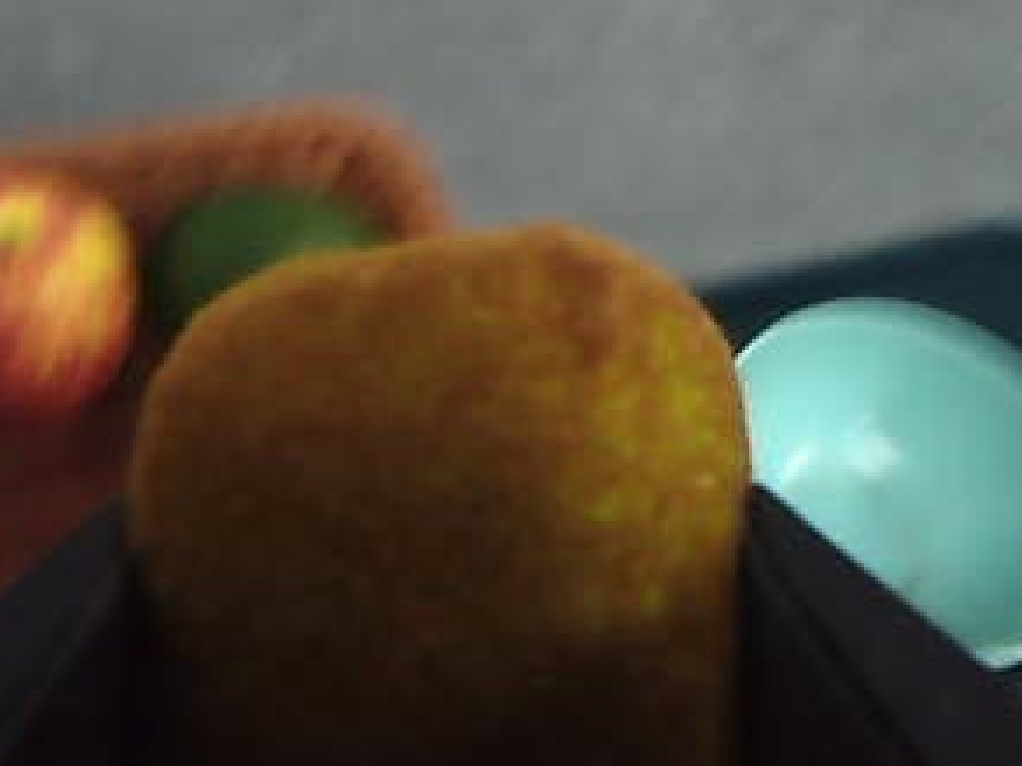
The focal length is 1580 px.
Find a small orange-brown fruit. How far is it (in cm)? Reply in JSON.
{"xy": [442, 473], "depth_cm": 10.6}
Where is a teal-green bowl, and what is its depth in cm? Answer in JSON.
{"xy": [918, 438], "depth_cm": 53.7}
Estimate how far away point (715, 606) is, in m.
0.11
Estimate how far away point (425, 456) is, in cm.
10.6
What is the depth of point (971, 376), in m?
0.53
